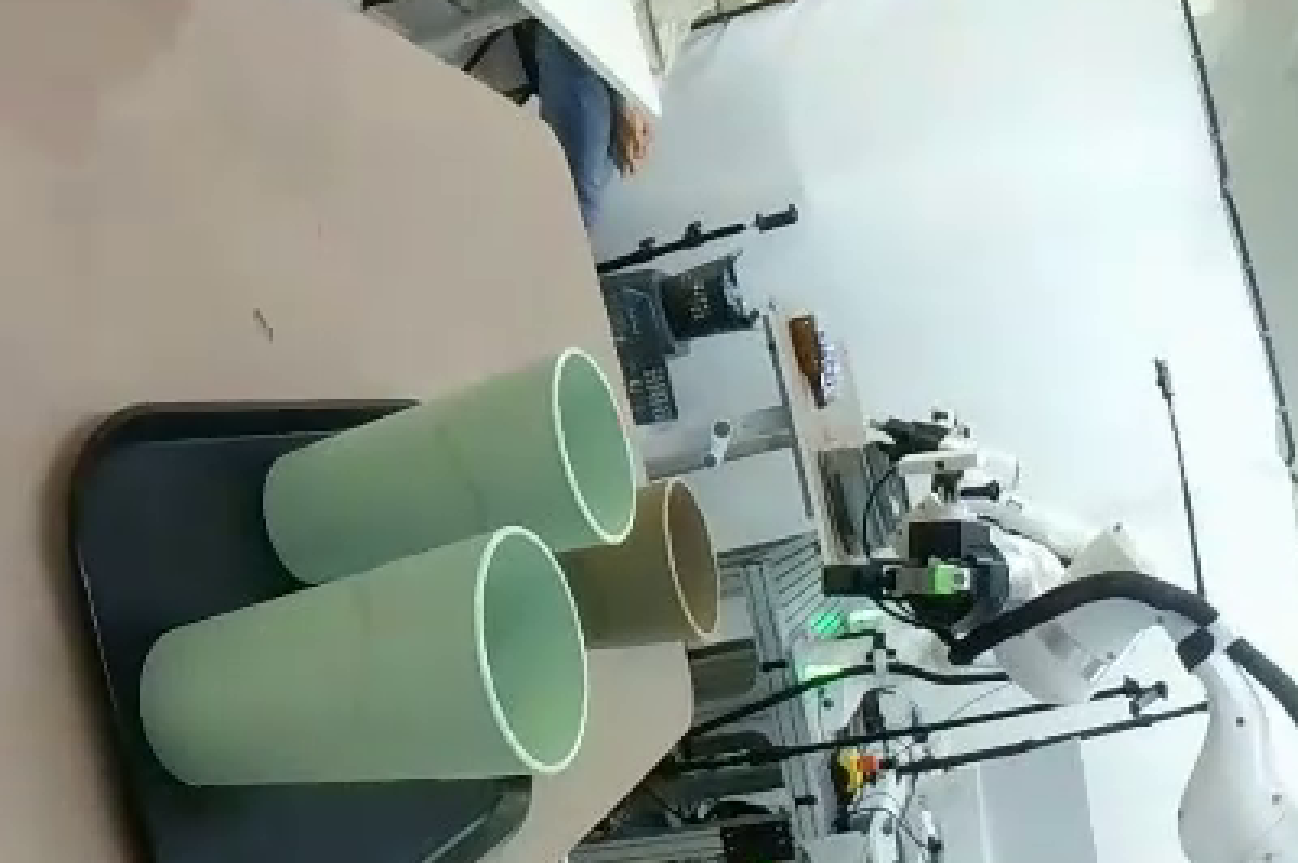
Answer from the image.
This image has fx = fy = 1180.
Which side should I shove the mint cup from, left or right, so it slides out of the frame across the closer side edge?
Answer: right
Which side of the tray seen at (176, 488) do I nudge, left or right, so it ends up closer to the middle of the image?
Answer: left
